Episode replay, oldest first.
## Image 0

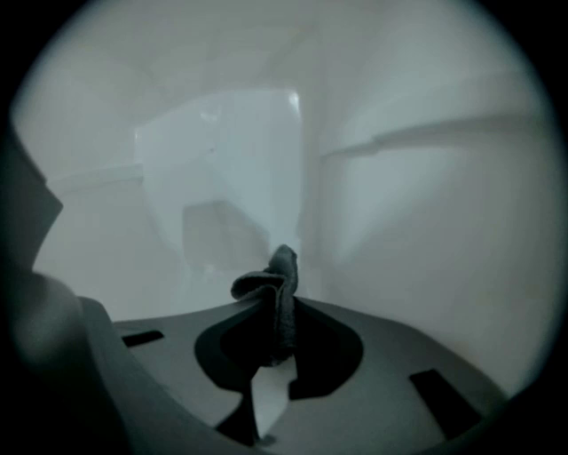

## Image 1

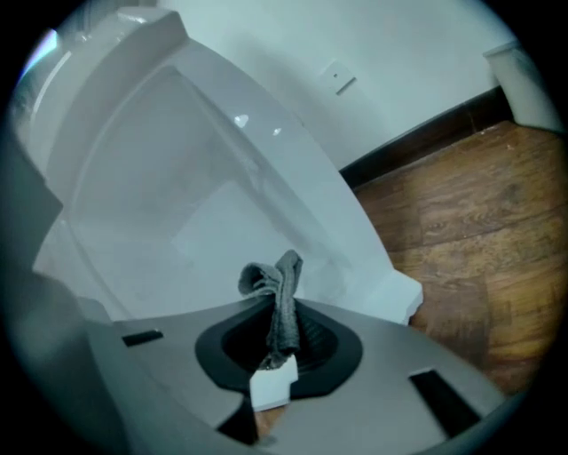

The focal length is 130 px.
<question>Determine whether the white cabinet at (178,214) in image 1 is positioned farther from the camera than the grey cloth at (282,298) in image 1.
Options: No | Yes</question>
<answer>Yes</answer>
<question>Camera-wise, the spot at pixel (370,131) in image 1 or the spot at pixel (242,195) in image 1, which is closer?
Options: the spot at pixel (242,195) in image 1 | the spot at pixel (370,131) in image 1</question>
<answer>the spot at pixel (242,195) in image 1</answer>
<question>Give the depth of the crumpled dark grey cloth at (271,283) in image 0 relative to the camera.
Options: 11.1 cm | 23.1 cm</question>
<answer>11.1 cm</answer>
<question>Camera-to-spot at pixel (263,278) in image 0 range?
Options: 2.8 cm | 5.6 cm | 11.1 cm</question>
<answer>11.1 cm</answer>
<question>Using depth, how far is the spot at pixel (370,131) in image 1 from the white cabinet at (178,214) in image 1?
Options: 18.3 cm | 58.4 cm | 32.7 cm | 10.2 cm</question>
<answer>58.4 cm</answer>
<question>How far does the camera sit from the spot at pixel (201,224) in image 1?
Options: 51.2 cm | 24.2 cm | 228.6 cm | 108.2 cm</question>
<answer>24.2 cm</answer>
